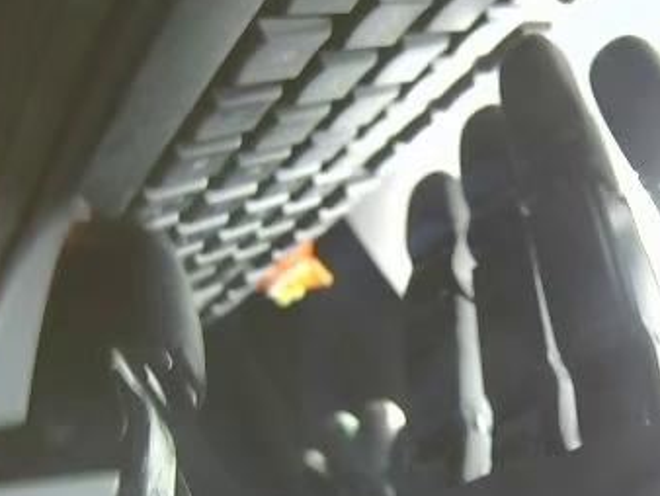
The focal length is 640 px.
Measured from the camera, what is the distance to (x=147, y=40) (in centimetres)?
10.5

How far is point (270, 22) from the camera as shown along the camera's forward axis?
0.12 metres

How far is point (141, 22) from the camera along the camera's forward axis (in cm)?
10.4

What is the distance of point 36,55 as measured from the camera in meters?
0.11
